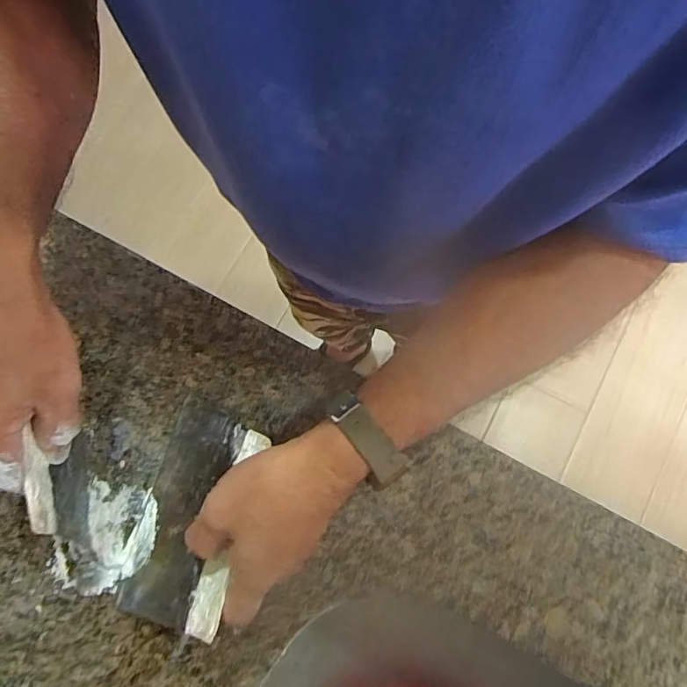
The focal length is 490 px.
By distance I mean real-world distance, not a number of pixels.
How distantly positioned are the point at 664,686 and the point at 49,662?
15.94 inches

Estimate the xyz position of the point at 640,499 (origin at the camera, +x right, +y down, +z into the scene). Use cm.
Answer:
(71.1, 37.3, 117.9)

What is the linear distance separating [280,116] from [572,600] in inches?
13.77

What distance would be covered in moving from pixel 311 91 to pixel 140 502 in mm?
295

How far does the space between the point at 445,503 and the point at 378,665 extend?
0.286 m

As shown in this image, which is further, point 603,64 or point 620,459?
point 620,459

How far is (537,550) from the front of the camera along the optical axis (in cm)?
33.8

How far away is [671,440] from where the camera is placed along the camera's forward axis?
1207 mm

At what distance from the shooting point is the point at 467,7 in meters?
0.157

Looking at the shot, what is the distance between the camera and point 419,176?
232mm

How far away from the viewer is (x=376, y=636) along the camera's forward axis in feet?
1.702

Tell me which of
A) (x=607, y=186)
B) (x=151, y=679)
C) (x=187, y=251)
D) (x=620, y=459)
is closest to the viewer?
(x=607, y=186)

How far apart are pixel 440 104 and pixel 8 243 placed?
0.214 metres

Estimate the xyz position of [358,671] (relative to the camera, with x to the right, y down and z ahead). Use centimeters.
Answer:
(1.6, 34.5, 51.8)

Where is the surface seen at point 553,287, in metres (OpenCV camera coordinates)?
(0.110, -0.029, 0.259)

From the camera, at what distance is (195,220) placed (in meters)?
1.414

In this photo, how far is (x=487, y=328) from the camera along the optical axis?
0.267 meters

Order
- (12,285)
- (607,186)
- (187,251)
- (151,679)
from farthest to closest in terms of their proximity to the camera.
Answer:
(187,251), (151,679), (12,285), (607,186)

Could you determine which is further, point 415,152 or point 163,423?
point 163,423

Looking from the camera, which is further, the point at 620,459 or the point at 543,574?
the point at 620,459

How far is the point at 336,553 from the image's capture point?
0.343 meters

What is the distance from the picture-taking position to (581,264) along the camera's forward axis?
25.4 centimetres

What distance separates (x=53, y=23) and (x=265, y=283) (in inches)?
43.24
